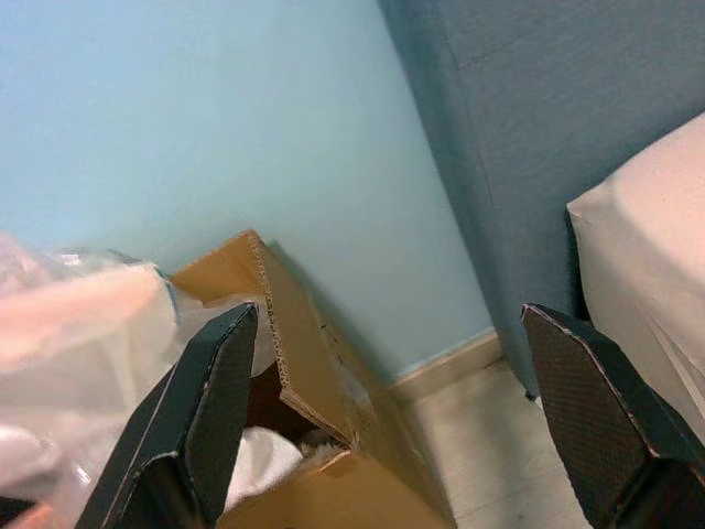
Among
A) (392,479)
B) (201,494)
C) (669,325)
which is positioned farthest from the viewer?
(392,479)

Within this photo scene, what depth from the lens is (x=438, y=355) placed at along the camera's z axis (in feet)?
2.210

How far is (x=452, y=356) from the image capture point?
0.680m

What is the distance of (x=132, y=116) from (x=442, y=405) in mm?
595

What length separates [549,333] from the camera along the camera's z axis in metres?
0.097

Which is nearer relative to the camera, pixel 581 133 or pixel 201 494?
pixel 201 494

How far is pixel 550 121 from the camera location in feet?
1.093

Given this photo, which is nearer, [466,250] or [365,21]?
[365,21]

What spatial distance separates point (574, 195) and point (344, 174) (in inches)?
8.19

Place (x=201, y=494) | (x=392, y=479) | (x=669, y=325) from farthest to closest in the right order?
(x=392, y=479), (x=669, y=325), (x=201, y=494)

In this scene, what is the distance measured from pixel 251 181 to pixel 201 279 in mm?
117

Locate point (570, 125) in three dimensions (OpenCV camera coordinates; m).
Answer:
(0.166, -0.103, 0.338)

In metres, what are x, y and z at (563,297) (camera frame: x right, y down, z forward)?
(0.212, 0.037, 0.447)

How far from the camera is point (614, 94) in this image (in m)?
0.330

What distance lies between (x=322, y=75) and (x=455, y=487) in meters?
0.572

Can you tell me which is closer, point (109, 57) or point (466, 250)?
point (109, 57)

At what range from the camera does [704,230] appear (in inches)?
10.41

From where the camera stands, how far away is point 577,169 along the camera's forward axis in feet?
1.186

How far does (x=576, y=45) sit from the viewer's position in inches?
12.00

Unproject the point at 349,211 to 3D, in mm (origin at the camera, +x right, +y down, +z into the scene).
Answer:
(-3, -51, 467)

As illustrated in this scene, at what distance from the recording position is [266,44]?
362 mm

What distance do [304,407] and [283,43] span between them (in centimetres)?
28.4

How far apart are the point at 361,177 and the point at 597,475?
388 mm
